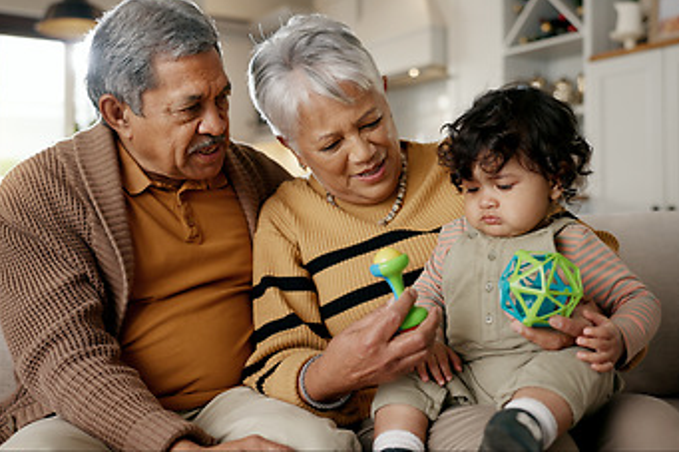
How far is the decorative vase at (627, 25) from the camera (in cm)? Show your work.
Edge pixels: (627, 0), (627, 49)
True size: about 30.3 cm
Apparent size = 49 - 0 = 49 px
Focal length: about 820 px
Depth = focal length * true size / apparent size = 820 * 30.3 / 49 = 507.1 cm
